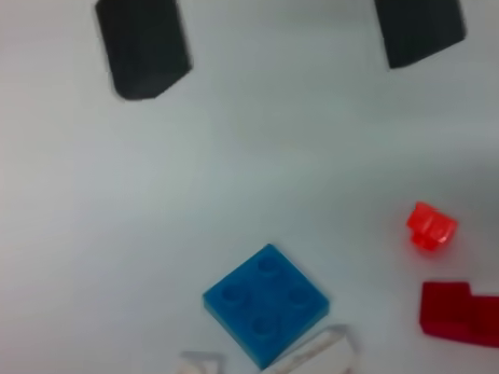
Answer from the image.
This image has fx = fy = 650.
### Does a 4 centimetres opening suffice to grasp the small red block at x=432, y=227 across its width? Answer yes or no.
yes

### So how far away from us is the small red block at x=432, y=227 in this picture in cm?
23.4

